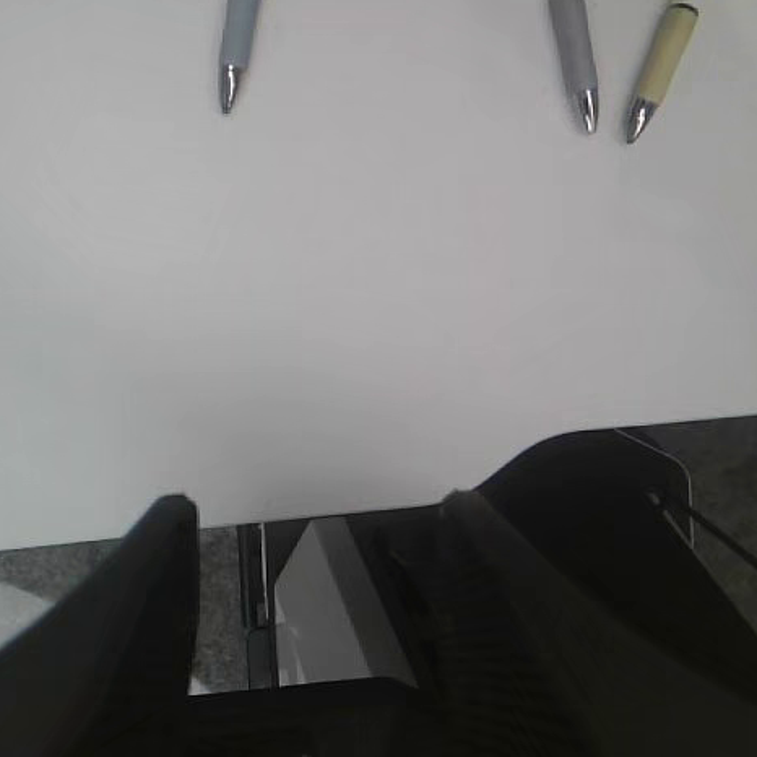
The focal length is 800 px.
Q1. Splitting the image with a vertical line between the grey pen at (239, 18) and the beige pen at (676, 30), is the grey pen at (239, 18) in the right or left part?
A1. left

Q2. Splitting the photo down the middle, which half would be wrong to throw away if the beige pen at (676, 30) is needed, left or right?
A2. right

